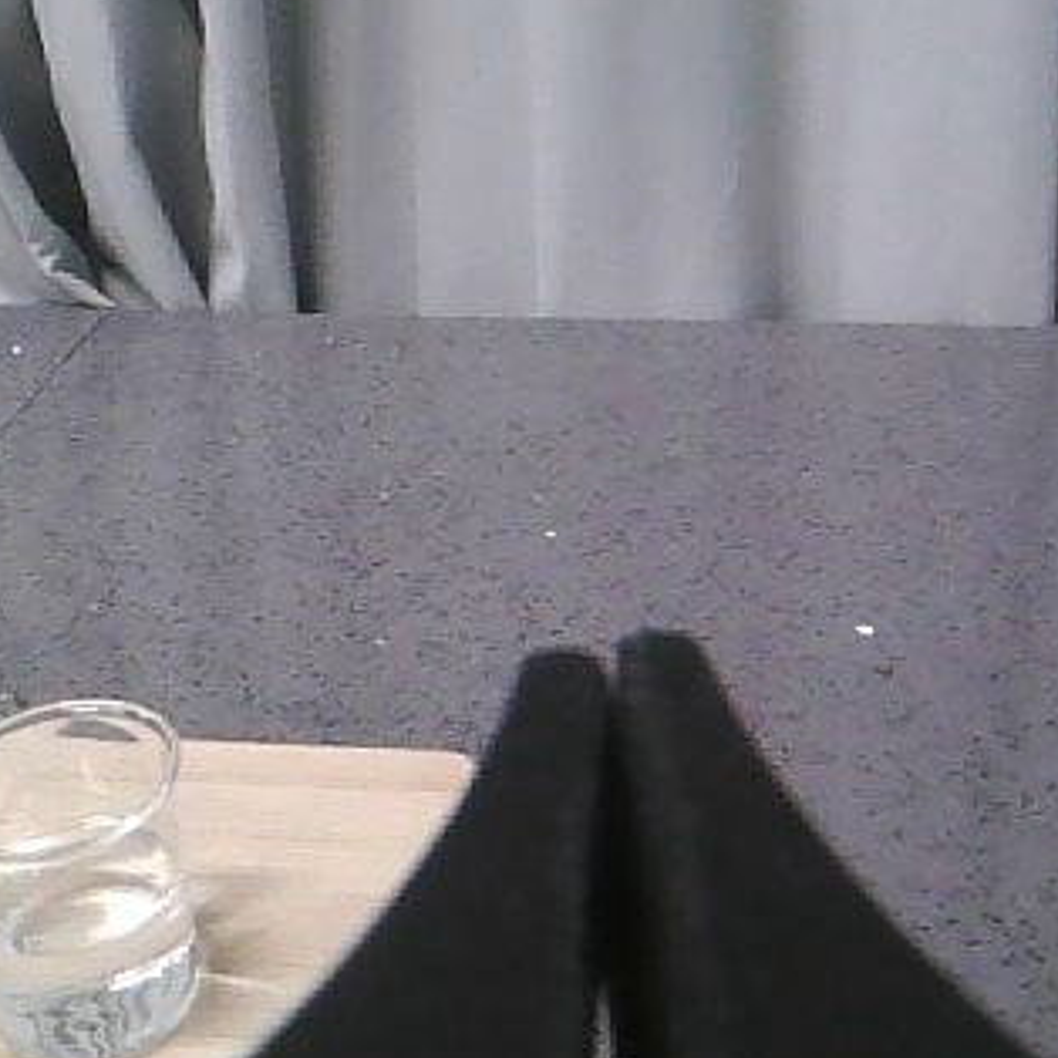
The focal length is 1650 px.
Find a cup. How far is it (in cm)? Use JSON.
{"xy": [52, 813], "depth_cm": 35.7}
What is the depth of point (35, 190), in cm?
74.5
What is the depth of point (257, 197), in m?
0.739
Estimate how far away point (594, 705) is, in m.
0.102
